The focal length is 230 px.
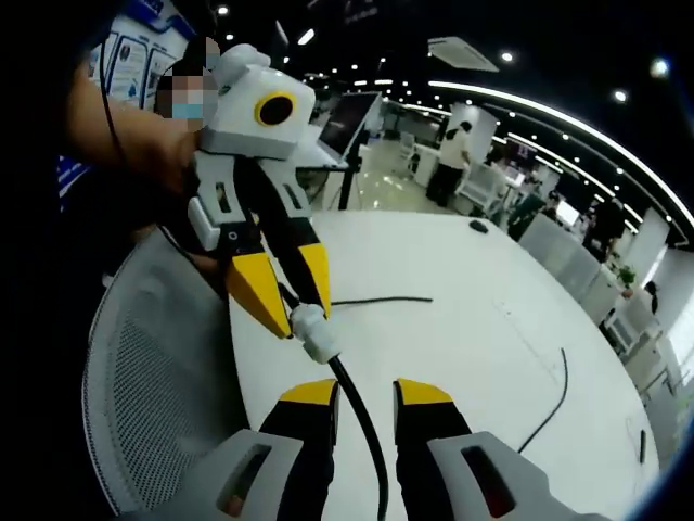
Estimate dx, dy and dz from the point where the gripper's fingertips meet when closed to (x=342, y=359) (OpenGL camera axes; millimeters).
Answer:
(-26, -70, -194)

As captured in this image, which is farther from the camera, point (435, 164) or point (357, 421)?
point (435, 164)

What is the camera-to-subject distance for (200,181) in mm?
101

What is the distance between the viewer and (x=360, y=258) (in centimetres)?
52.7

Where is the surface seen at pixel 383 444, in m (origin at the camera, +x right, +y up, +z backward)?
(0.033, -0.220, -0.228)

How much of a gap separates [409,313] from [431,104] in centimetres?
650.0

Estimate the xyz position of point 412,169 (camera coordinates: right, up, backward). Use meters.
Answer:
(1.120, 2.016, -4.219)

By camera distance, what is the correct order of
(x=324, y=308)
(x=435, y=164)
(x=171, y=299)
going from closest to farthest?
(x=324, y=308) → (x=171, y=299) → (x=435, y=164)

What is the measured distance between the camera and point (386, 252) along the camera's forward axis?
0.576 m

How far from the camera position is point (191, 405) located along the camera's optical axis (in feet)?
0.609

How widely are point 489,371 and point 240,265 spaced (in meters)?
0.432

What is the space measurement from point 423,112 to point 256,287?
6.577m

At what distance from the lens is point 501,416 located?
0.892ft

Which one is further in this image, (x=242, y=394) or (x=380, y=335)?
(x=380, y=335)

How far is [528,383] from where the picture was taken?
1.080 ft

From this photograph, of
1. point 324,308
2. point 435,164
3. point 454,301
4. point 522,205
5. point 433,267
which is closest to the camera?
point 324,308

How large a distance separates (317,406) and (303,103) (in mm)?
168

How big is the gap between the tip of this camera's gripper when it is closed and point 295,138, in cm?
16.2

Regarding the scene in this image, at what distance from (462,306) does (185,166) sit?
531 mm

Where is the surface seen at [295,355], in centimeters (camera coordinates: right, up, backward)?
(-8.8, -12.2, -30.7)

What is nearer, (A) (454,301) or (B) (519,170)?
(A) (454,301)

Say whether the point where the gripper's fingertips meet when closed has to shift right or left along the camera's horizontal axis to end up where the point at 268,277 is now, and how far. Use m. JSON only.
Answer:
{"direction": "left", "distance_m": 0.049}

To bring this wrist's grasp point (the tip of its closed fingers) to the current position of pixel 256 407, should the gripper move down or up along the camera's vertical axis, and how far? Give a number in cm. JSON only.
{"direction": "down", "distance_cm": 11.0}

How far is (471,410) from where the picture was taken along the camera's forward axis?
0.280 m

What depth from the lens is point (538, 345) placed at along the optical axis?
1.382ft

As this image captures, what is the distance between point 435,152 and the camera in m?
3.575

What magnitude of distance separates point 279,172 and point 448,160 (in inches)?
139.10
